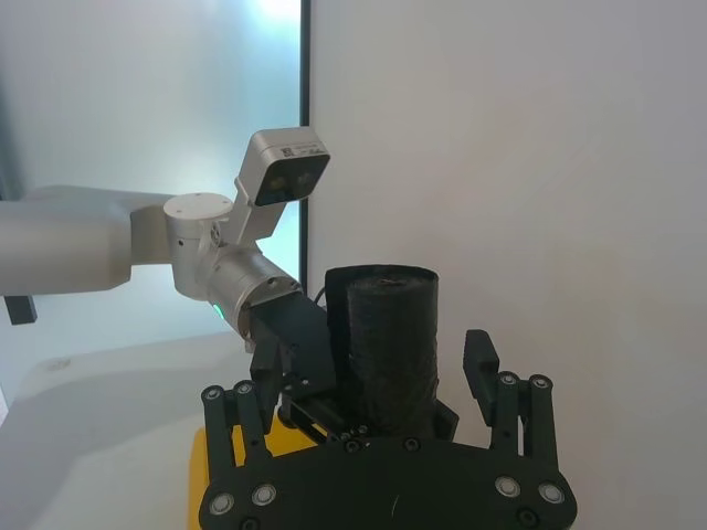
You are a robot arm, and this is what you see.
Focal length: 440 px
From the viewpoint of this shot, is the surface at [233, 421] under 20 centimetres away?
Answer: Yes
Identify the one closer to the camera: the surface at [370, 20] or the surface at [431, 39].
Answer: The surface at [431, 39]
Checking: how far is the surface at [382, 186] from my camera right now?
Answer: 59 centimetres
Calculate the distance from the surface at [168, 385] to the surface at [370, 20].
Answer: 59 centimetres
